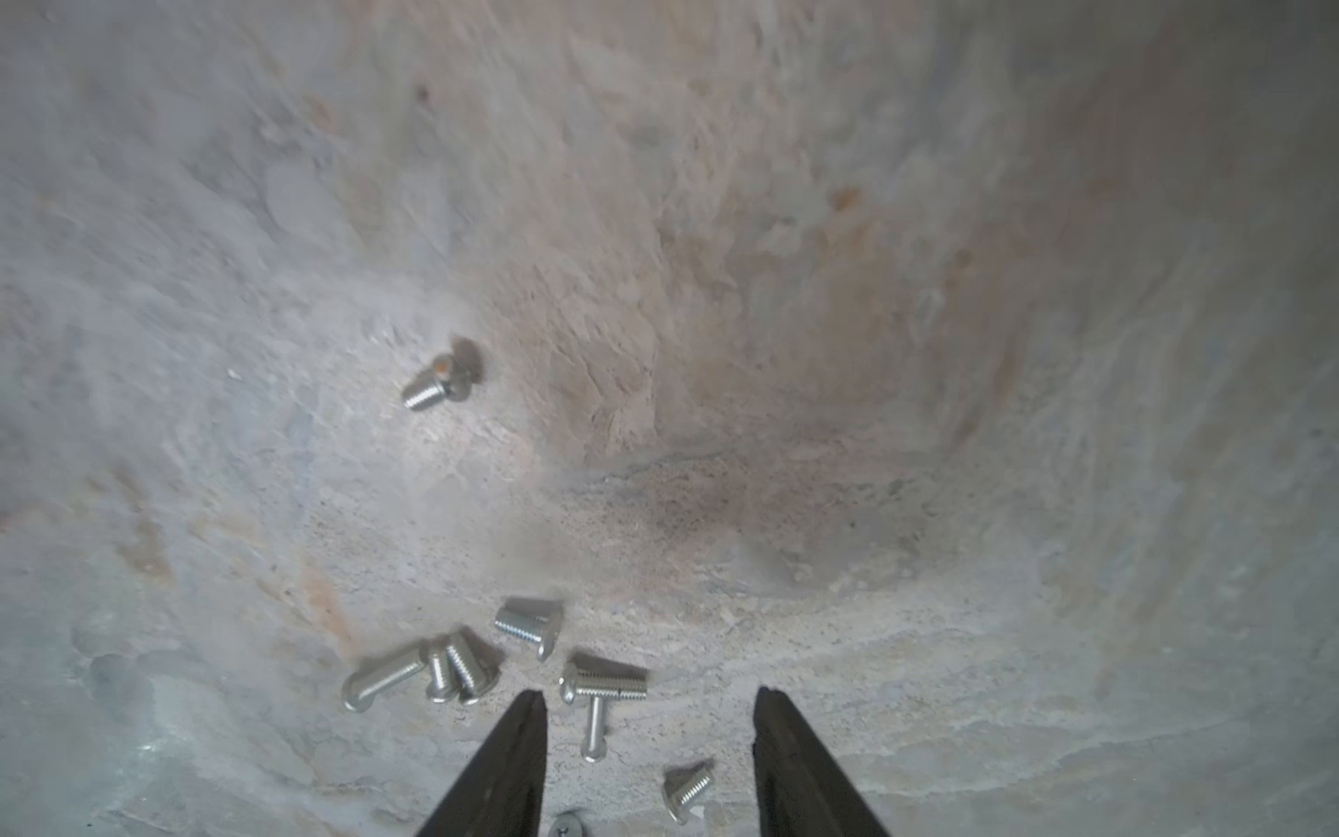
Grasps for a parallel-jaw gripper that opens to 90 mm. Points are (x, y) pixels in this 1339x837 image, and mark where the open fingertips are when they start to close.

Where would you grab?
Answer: [[375, 273], [495, 474]]

